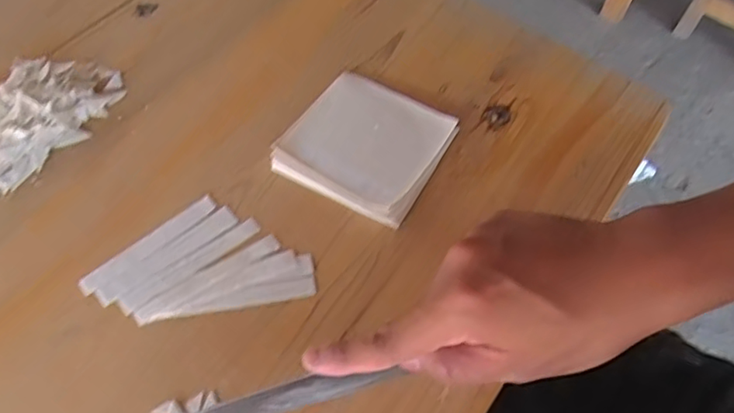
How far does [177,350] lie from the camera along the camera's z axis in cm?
36.2

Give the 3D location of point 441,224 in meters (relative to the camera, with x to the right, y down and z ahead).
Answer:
(0.053, 0.013, 0.417)

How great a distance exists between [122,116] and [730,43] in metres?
1.63

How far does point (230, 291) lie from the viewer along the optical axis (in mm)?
379

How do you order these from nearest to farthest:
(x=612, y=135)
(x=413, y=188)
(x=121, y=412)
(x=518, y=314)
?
(x=518, y=314)
(x=121, y=412)
(x=413, y=188)
(x=612, y=135)

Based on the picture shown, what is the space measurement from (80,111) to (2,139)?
0.183ft

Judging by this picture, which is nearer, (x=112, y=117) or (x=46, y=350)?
(x=46, y=350)

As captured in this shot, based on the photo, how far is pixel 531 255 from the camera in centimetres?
28.7

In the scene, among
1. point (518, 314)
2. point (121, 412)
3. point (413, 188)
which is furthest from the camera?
point (413, 188)

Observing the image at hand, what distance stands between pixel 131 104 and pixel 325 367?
0.27 meters

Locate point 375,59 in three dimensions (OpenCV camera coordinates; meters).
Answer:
(0.007, -0.122, 0.490)

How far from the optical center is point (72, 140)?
0.44m

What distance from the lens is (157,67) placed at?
1.544ft

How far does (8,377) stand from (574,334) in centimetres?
31.9

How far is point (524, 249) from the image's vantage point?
11.39 inches

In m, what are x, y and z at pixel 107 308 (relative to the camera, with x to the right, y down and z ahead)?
(-0.164, 0.064, 0.372)

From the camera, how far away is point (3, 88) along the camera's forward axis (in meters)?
0.44

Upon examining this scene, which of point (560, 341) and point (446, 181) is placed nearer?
point (560, 341)

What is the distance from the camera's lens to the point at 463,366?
0.990ft

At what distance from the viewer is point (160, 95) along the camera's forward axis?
1.504 feet

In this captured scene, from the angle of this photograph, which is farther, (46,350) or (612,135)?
(612,135)

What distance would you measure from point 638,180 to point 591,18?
532 mm

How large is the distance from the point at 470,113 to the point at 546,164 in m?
0.07
